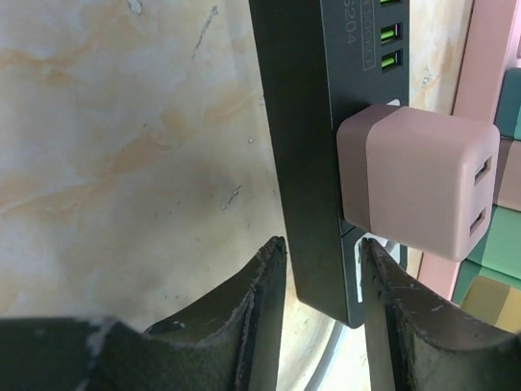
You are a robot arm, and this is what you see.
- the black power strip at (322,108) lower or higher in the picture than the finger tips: higher
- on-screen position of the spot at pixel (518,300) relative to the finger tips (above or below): below
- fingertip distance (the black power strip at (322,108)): 1.9 in
